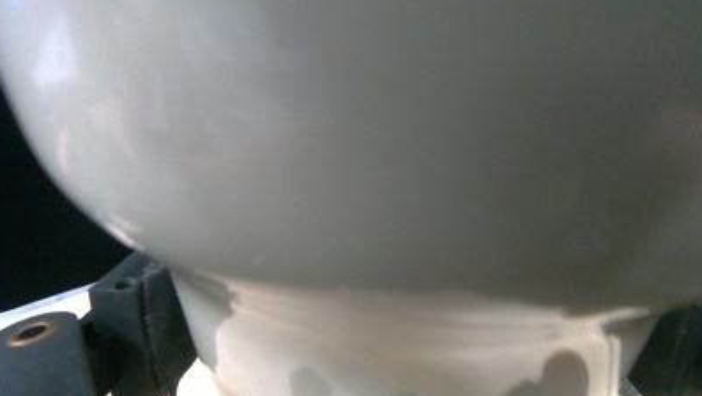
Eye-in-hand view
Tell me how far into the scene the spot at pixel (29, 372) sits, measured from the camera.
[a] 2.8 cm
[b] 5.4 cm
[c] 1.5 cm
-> b
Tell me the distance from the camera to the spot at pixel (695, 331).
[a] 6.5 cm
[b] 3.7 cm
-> a
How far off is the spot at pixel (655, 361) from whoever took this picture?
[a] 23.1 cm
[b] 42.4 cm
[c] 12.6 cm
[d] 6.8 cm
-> d
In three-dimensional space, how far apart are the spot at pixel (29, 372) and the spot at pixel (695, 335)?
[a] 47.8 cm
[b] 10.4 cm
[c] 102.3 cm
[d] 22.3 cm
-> b
